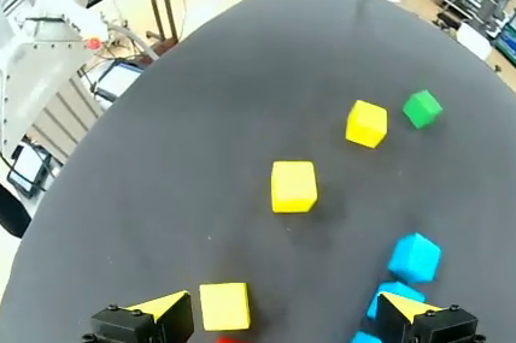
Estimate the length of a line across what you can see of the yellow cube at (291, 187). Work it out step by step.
Real size: about 3.2 cm
Opposite edges: (271, 187), (316, 187)
Size in the image = 316 - 271 = 45 px
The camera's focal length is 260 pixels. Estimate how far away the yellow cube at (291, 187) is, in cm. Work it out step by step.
Depth = focal length * real size / size in the image = 260 * 3.2 / 45 = 18.5 cm
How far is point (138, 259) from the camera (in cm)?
17.8
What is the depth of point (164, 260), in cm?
18.1
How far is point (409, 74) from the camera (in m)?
0.281
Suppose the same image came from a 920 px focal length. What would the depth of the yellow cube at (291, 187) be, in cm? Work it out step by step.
Depth = focal length * real size / size in the image = 920 * 3.2 / 45 = 65.4 cm
